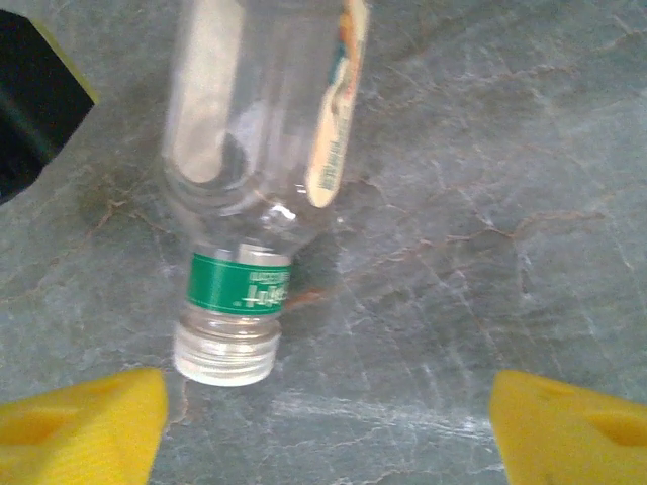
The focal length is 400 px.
* **the plastic bottle at (261, 106) left-right relation to gripper:** left
* **the green label at (225, 287) left-right relation to gripper:** left
* **the plastic bottle at (261, 106) distance to camera (millimeters):** 149
* **the green label at (225, 287) approach-axis distance ahead of gripper (millimeters):** 55
